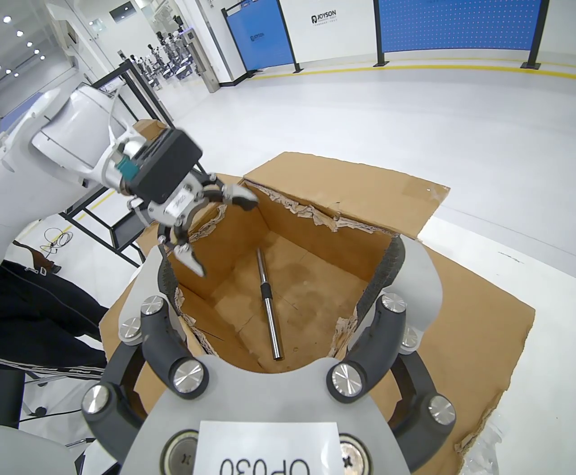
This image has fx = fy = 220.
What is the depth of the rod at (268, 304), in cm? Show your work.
Real span ≈ 21.7 cm
Edge pixels: (258, 248), (279, 360)
Apparent span = √((279 - 258)² + (360 - 248)²) = 114 px
Distance = focal length · real span / apparent span = 220 · 21.7 / 114 = 41.9 cm
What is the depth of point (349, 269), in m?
0.371
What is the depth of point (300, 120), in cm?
218.1
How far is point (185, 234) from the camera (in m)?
0.274
